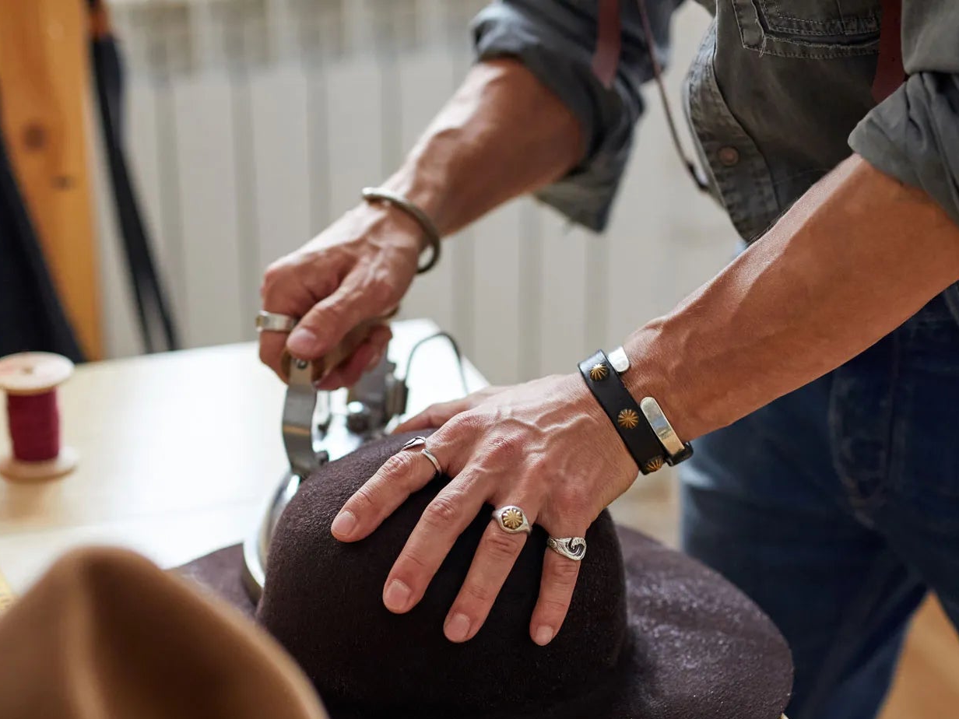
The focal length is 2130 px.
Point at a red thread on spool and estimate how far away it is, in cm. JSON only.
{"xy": [33, 414], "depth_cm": 175.7}
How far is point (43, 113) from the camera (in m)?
2.409
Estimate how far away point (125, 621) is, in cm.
111.9
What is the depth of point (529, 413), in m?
1.447
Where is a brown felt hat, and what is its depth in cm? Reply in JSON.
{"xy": [500, 689], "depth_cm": 142.3}
